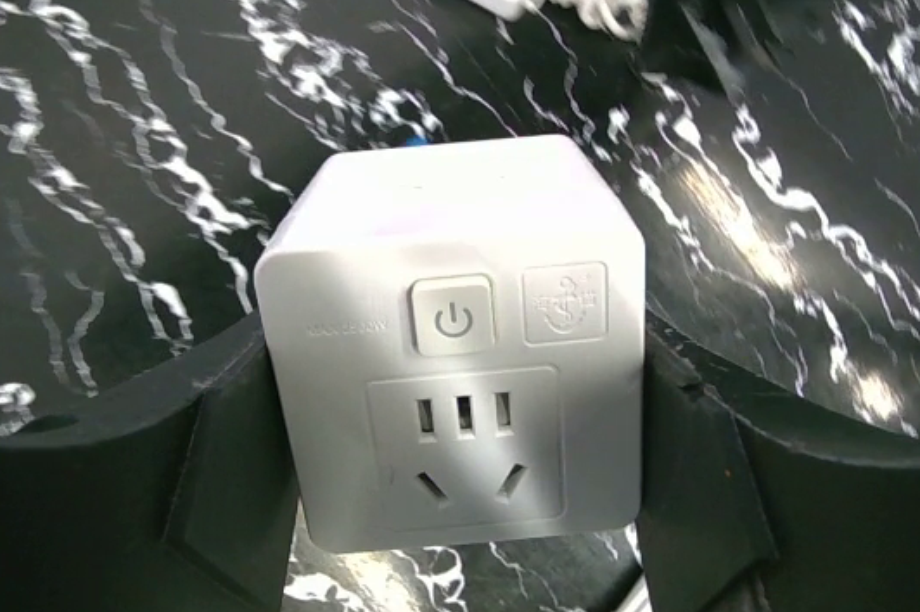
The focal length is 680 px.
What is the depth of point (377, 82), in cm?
44.1
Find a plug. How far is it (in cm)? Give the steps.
Position in the image: (450, 287)
Endpoints: (272, 357), (643, 329)
Size in the image = sqrt((643 - 272)**2 + (357 - 329)**2) = 372 px
True size ~ 5.7 cm
Distance from the camera = focal length * true size / size in the image = 680 * 5.7 / 372 = 10.4 cm
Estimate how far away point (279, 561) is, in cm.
11.3
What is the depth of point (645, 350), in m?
0.118
